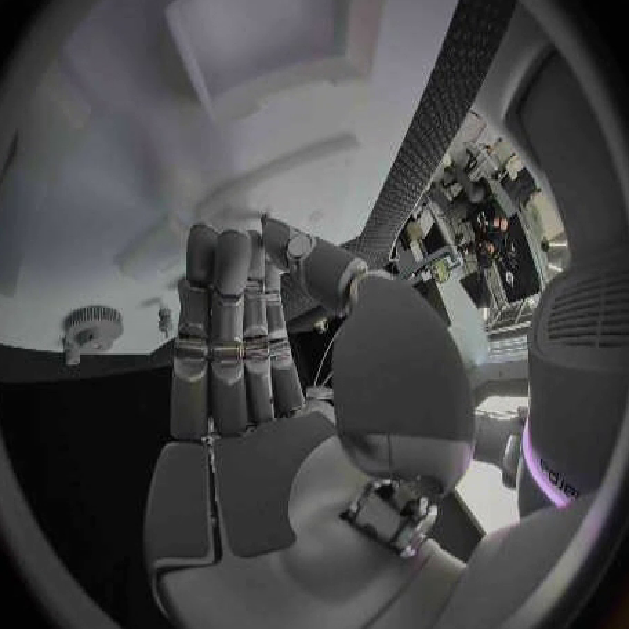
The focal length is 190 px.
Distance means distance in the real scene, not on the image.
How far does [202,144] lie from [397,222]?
13.24 inches

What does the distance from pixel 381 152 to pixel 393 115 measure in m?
0.033

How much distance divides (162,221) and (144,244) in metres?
0.022

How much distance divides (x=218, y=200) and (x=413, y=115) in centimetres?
15.2

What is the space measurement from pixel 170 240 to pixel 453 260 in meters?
1.514

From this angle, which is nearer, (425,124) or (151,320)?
(425,124)

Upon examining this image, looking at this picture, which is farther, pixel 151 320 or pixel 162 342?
pixel 162 342

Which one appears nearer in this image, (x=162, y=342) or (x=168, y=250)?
(x=168, y=250)

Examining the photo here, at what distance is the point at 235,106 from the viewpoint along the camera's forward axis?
0.057 metres

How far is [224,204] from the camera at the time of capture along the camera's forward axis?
105 mm

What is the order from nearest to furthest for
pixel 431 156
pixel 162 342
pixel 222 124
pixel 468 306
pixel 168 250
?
pixel 222 124 → pixel 168 250 → pixel 431 156 → pixel 162 342 → pixel 468 306

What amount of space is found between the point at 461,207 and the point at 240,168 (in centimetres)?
272.4

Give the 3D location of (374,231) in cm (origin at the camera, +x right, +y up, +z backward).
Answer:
(10.4, 11.4, -29.8)

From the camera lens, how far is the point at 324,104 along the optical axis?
0.242 feet

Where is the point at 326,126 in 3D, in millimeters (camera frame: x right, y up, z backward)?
(8, 89, -88)

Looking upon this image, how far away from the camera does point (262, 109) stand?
64 millimetres

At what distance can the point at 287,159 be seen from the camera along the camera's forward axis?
0.098m

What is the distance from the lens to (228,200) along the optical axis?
0.104 m

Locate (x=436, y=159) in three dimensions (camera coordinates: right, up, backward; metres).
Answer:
(0.153, 0.152, -0.170)

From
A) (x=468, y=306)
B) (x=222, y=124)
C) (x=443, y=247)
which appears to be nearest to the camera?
(x=222, y=124)

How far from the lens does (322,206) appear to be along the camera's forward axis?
161 millimetres

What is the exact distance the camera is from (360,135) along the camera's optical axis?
4.11 inches

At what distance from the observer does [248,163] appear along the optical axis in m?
0.088
